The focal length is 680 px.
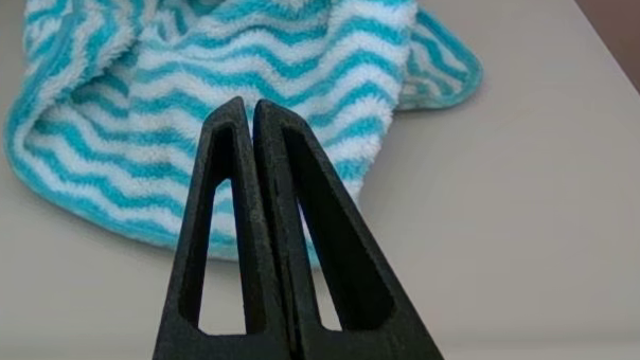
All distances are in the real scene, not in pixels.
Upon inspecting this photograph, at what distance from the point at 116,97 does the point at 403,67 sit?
0.441ft

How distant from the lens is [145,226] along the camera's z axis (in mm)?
287

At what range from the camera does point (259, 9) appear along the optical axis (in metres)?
0.320

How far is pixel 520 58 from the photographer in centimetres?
38.7

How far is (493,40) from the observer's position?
395 mm

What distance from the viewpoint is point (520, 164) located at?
13.29 inches

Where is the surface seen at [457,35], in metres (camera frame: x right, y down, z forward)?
(0.074, -0.081, 0.395)

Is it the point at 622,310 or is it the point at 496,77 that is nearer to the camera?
the point at 622,310

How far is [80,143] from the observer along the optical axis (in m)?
0.304

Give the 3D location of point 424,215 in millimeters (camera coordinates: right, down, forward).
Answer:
(44, 15, 313)

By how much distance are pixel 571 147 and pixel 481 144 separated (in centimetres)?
4.2

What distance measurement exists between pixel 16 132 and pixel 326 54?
144mm

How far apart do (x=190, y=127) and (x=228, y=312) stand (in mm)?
87

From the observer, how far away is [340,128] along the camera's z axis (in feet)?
0.973

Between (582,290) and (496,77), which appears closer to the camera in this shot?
(582,290)

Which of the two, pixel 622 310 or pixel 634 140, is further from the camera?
pixel 634 140

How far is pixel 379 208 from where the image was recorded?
1.026 feet

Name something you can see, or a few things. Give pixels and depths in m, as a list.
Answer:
- towel (226, 20): 0.324 m
